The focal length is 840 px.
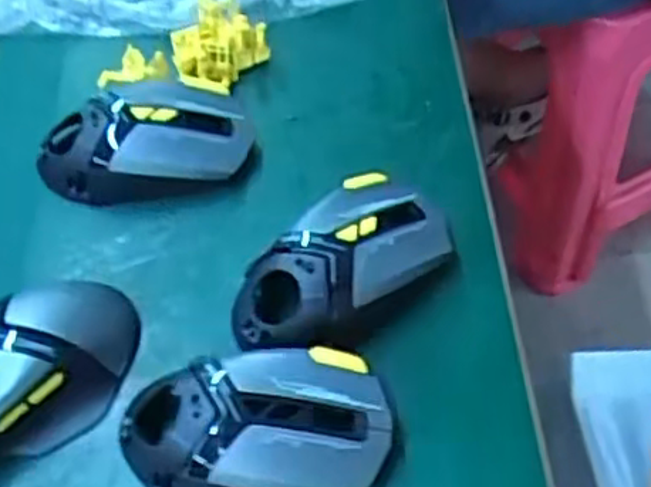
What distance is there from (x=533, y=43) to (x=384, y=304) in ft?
2.500

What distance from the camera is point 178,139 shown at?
46.1cm

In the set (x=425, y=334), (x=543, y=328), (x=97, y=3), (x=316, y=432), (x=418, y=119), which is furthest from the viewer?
(x=543, y=328)

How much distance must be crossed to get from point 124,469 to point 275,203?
0.526 ft

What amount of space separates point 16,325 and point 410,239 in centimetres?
18.9

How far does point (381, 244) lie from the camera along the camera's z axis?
1.341 feet

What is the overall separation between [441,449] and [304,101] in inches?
8.94

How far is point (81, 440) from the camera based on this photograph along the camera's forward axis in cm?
39.9

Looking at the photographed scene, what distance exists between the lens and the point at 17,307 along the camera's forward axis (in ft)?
1.345

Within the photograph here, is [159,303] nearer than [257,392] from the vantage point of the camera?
No

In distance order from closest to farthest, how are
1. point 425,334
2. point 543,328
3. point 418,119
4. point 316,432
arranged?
point 316,432
point 425,334
point 418,119
point 543,328

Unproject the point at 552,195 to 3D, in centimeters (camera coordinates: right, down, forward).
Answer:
(32.2, -6.8, 116.9)

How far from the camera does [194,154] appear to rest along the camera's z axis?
1.522 feet

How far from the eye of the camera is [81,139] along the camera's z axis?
1.538 feet

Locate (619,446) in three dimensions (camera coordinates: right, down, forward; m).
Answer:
(0.162, 0.112, 0.465)

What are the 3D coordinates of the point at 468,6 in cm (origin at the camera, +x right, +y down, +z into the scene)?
(14.1, -23.3, 80.2)

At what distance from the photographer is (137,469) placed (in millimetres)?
386

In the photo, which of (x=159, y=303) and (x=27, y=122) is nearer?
(x=159, y=303)

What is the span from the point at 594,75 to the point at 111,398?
706mm

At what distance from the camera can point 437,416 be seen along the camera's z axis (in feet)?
1.276

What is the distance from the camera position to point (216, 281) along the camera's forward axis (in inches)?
17.78

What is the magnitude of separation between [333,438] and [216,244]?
13.9 cm

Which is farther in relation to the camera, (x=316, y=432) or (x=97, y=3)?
(x=97, y=3)
